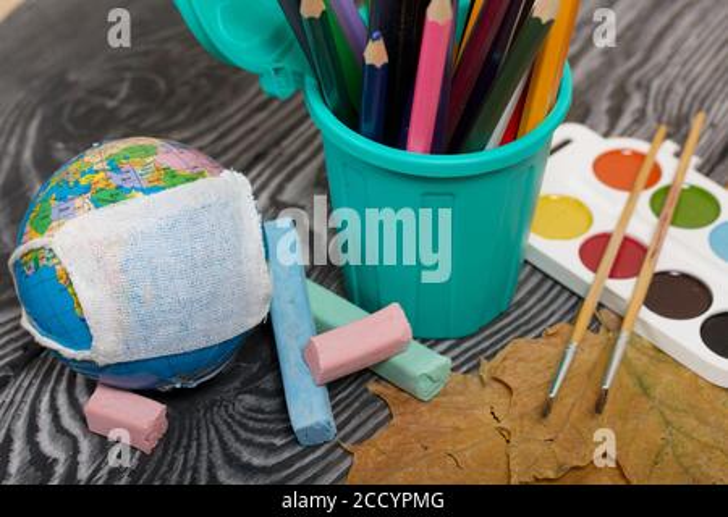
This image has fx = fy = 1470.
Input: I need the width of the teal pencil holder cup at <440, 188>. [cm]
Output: 7.8
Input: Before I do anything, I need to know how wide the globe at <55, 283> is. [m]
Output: 0.063
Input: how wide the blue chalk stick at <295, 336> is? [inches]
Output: 0.4
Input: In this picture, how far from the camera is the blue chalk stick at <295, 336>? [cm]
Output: 40.5
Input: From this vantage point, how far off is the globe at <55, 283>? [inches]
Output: 14.6
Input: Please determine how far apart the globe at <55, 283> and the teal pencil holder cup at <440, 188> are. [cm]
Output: 10.2
